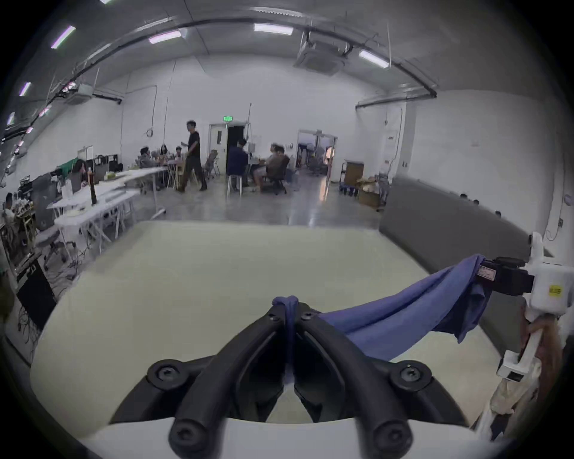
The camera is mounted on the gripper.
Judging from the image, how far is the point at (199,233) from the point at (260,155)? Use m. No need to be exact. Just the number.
5.9
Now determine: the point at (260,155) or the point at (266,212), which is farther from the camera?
point at (260,155)
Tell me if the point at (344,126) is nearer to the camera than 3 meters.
no
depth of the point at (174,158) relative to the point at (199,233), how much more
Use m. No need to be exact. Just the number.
2.8
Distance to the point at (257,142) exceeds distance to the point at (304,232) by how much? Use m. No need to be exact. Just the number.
4.7
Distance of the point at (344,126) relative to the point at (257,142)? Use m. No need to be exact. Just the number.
3.7
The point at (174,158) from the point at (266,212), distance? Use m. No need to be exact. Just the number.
3.3
